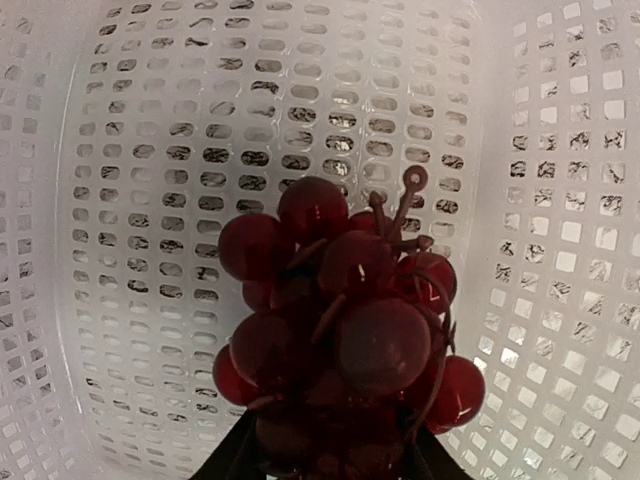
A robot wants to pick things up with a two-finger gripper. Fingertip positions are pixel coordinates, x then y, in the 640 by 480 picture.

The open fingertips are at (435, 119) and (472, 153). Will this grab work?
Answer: No

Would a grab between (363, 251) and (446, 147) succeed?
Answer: Yes

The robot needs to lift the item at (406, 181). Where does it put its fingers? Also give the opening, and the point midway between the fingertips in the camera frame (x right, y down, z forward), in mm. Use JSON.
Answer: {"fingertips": [[389, 240], [418, 152]], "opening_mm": 38, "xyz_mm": [31, -20, 131]}

